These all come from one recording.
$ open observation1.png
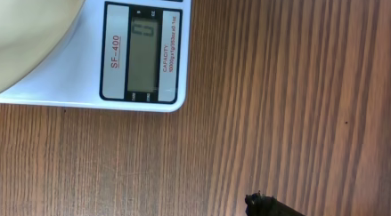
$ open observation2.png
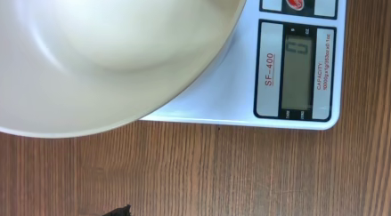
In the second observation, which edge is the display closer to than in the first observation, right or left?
Right.
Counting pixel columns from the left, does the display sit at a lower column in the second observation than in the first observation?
No.
